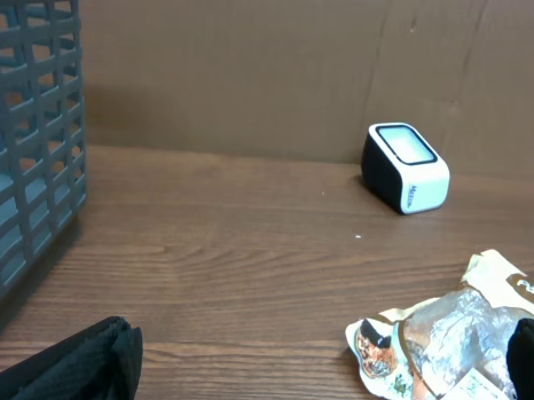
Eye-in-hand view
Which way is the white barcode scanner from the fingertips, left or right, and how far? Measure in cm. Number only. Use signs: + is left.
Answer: -12.3
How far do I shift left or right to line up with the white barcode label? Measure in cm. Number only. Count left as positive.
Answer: -11.1
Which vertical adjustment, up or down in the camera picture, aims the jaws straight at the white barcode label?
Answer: down
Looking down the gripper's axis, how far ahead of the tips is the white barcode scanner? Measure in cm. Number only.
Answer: 38.8
